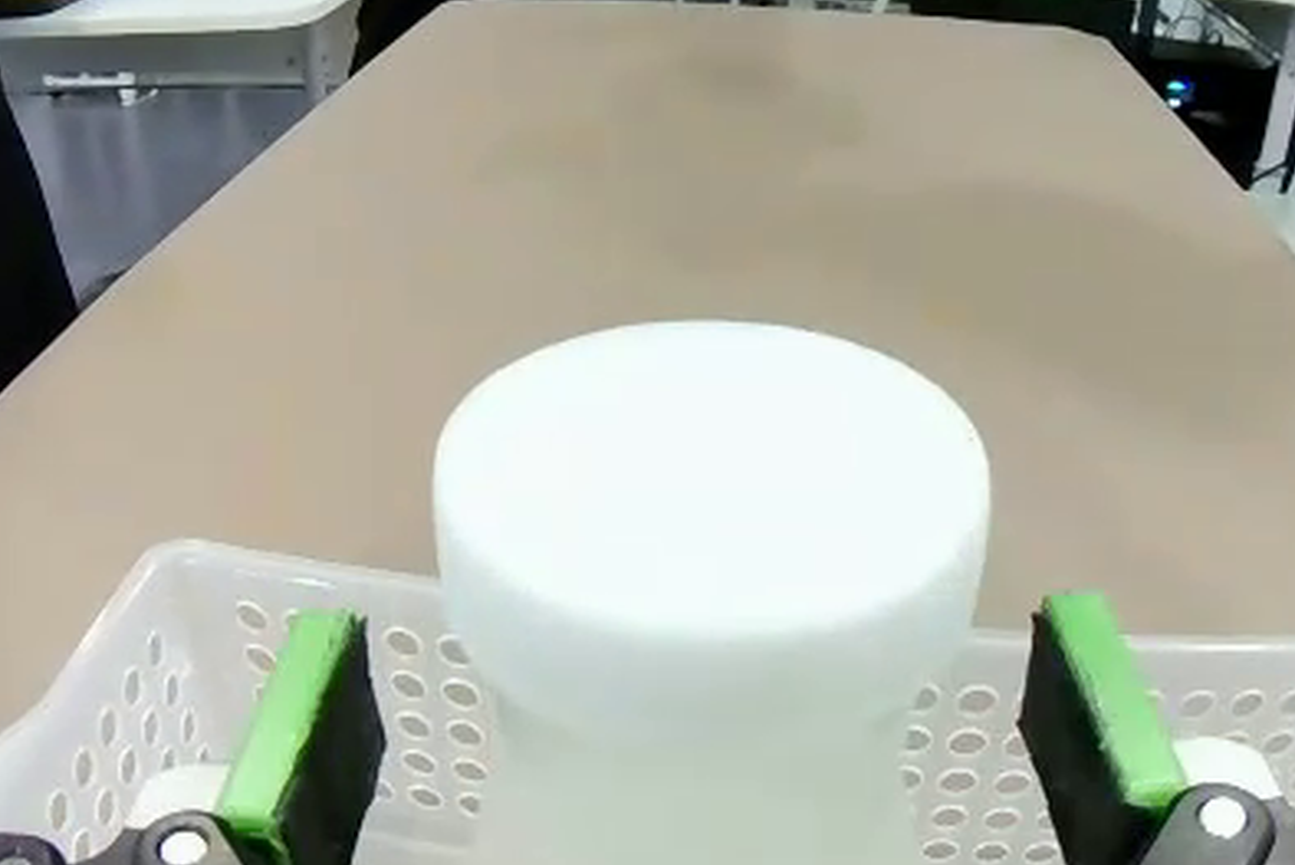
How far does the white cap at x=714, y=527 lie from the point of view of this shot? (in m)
0.094 m
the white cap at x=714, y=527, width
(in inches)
1.8 in
